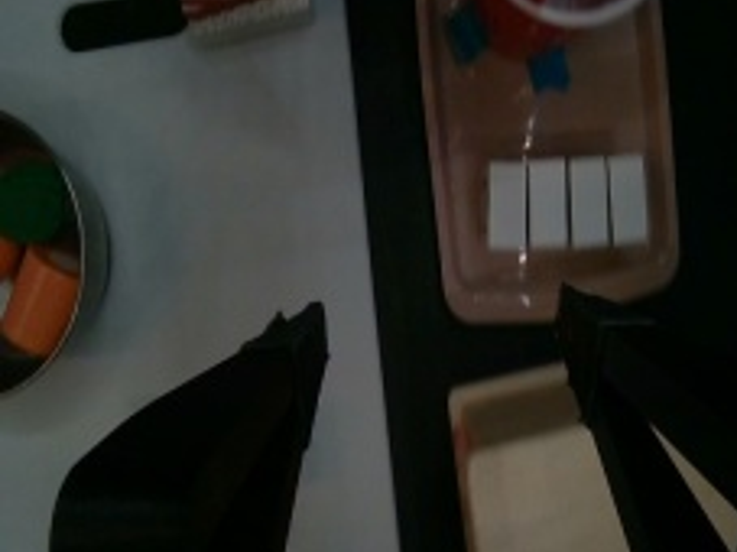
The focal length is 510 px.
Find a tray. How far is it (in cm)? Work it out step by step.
Location: (537, 284)
Opposite edges: (422, 92), (665, 72)
Size in pixels = sqrt((665 - 422)^2 + (92 - 72)^2) = 244 px
Real size: about 16.6 cm
Distance from the camera = focal length * real size / size in pixels = 510 * 16.6 / 244 = 34.7 cm
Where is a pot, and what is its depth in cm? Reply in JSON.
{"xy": [27, 235], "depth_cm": 29.5}
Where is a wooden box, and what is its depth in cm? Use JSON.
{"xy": [579, 543], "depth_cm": 22.9}
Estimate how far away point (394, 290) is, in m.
0.341
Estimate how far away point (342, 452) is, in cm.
33.6
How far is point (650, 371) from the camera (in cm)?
9.8
